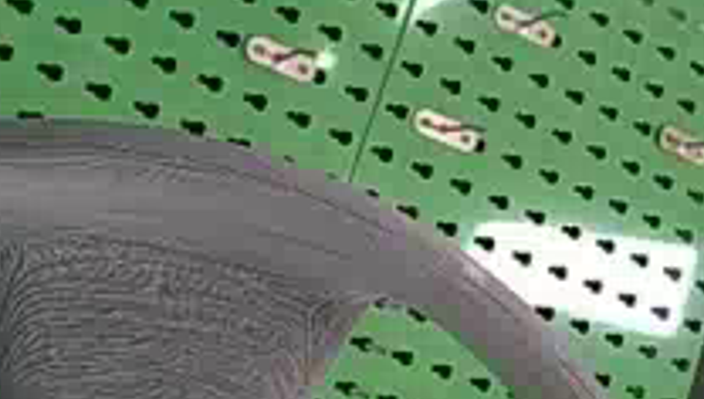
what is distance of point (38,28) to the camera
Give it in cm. 67.1 cm
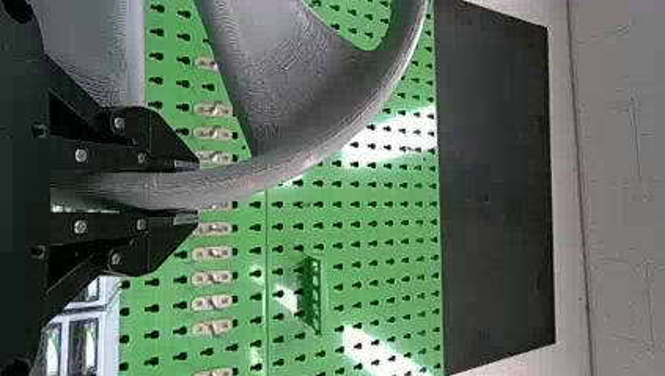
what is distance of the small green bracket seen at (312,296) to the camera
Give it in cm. 73.8 cm
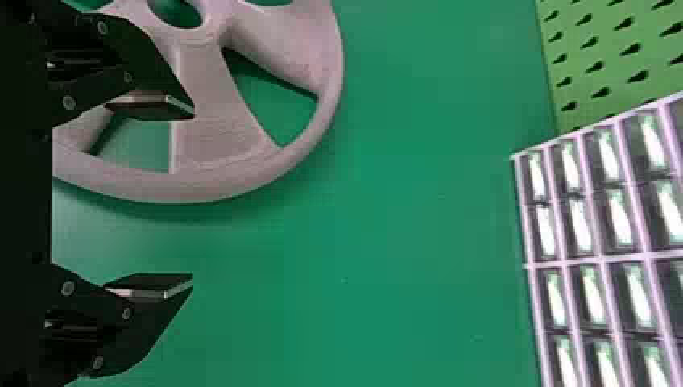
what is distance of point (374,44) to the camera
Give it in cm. 42.2 cm
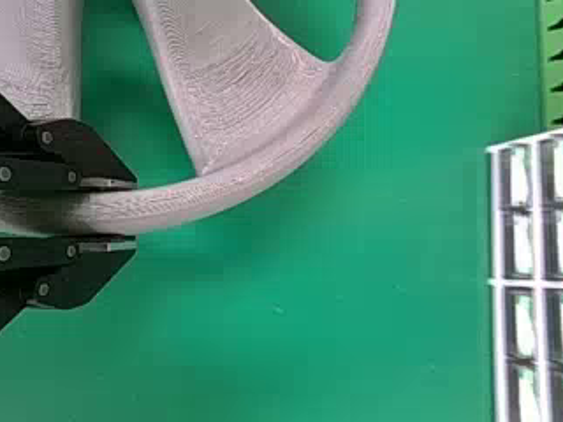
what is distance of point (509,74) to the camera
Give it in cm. 50.5 cm
